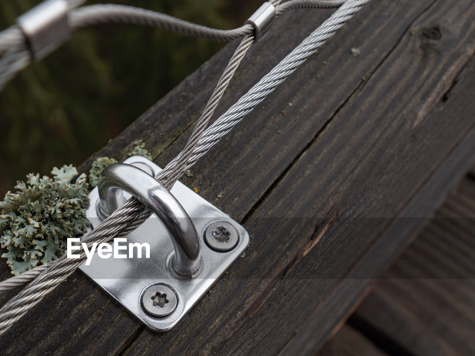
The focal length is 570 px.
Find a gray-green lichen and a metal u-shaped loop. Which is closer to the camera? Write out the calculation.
Gray-green lichen: at (41, 218), depth ~ 14.7 cm
Metal u-shaped loop: at (155, 206), depth ~ 12.4 cm
Depths: 12.4 < 14.7
Closer: metal u-shaped loop
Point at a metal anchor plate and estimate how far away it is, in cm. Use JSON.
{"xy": [157, 269], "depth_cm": 14.8}
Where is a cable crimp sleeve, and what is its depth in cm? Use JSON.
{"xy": [45, 26], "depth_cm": 9.7}
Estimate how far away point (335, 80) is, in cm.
17.3
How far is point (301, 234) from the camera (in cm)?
15.5
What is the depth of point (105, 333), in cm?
13.9
